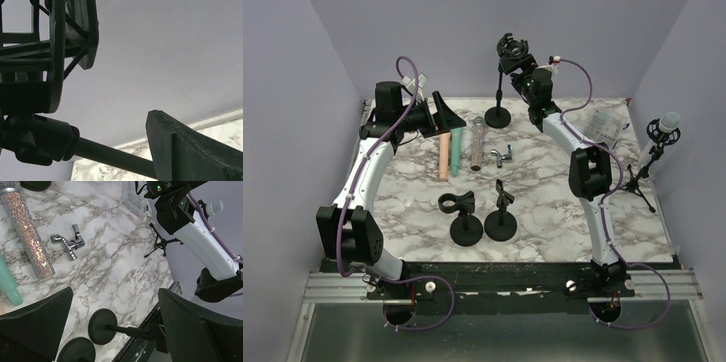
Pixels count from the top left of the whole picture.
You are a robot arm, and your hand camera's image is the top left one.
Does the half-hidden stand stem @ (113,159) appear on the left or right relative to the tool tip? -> right
